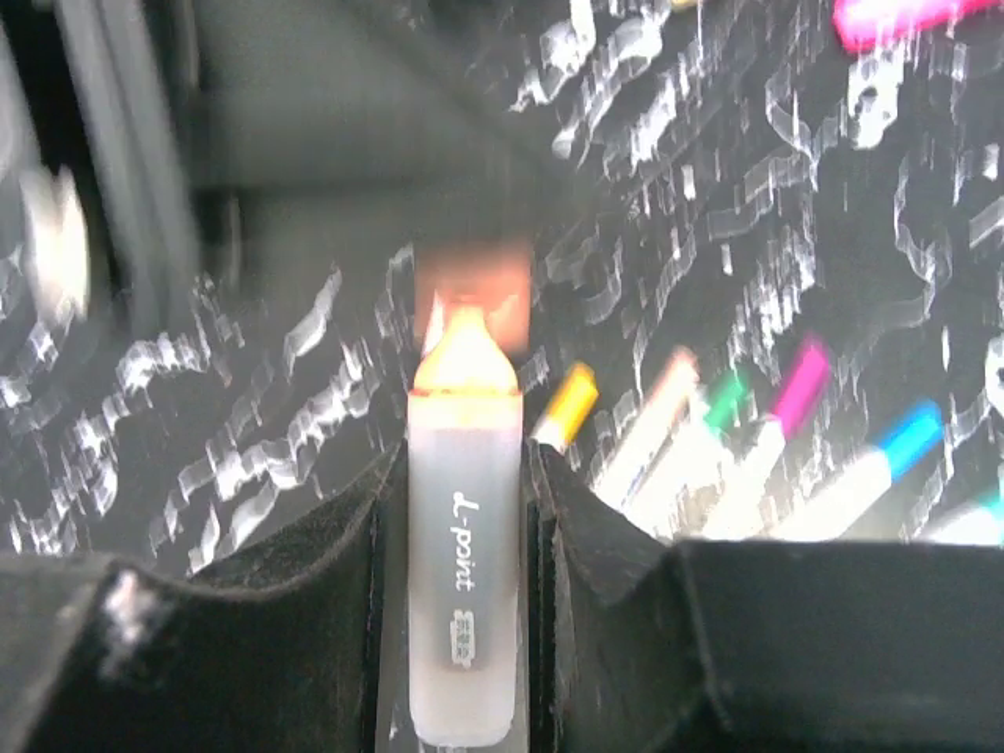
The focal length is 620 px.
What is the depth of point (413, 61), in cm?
10.0
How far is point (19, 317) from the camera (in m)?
0.43
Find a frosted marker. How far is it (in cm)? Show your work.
Position in the image: (883, 463)
Edge pixels: (850, 467), (877, 498)
Apparent size = √((877 − 850)² + (498 − 467)²) = 41 px
Physical size ≈ 1.7 cm
Depth = focal length × physical size ÷ apparent size = 620 × 1.7 ÷ 41 = 25.7 cm
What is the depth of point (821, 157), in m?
0.31
